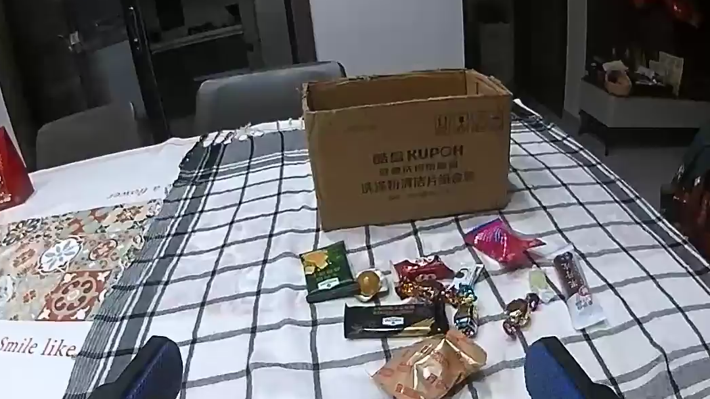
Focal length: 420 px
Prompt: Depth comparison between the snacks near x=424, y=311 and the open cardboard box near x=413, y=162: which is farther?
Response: open cardboard box

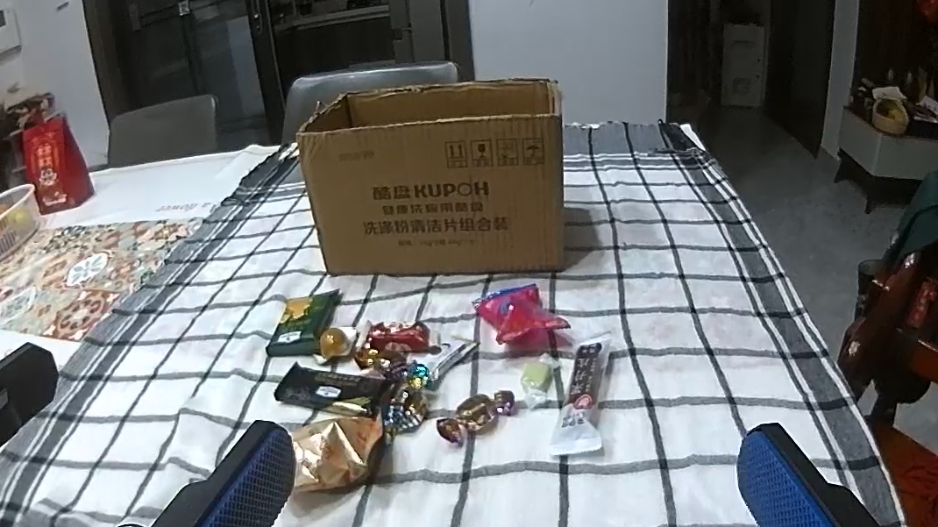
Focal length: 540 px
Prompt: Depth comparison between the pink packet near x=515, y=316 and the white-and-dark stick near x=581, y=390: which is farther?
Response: pink packet

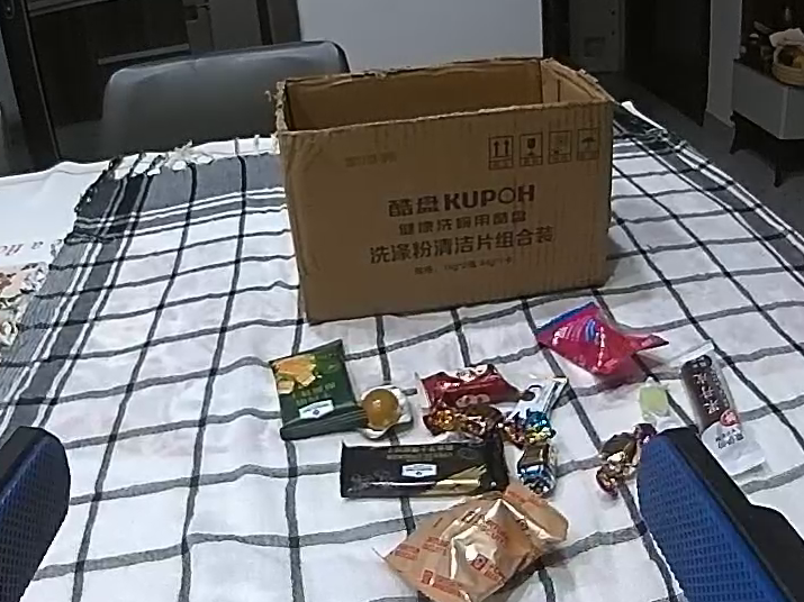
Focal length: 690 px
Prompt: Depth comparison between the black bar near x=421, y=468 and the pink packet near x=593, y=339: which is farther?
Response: pink packet

